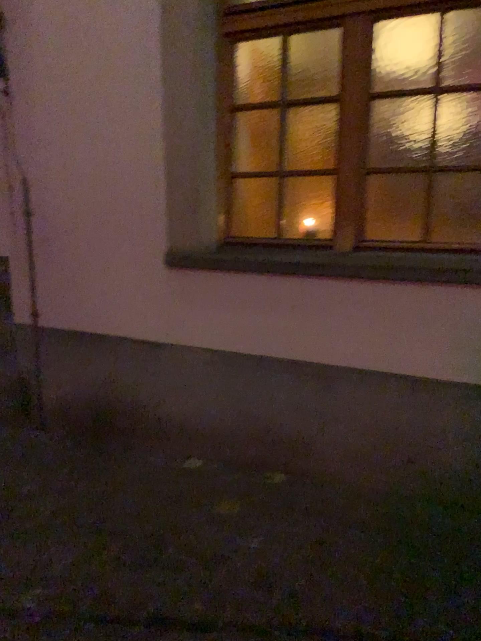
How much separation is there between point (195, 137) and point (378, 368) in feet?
4.65

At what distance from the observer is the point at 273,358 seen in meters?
2.53

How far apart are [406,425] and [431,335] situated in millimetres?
407

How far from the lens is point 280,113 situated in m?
2.56

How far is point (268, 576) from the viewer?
1.85m

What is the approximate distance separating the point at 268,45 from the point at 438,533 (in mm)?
2275

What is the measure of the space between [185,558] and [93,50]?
7.95 ft

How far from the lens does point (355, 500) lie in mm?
2301

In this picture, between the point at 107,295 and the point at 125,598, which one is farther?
the point at 107,295

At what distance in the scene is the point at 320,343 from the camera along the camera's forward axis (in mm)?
2414

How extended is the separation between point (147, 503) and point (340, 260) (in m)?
1.39

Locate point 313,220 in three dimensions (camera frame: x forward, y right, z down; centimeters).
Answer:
(257, 36, -45)

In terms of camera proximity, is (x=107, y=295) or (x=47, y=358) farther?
(x=47, y=358)

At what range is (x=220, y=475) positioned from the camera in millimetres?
2590

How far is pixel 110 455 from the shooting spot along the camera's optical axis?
2.88 meters

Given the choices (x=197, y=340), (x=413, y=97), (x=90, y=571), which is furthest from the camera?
(x=197, y=340)

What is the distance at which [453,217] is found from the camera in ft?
7.58

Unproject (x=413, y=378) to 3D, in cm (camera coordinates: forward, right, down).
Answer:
(223, 73, 27)

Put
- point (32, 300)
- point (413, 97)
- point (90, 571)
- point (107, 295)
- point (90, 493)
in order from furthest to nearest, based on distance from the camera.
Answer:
point (32, 300) → point (107, 295) → point (90, 493) → point (413, 97) → point (90, 571)

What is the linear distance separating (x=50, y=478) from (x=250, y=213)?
1673 millimetres

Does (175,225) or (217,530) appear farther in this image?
(175,225)

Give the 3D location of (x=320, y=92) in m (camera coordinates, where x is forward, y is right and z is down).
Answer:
(2.45, 0.37, -1.02)

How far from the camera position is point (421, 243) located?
7.79 feet
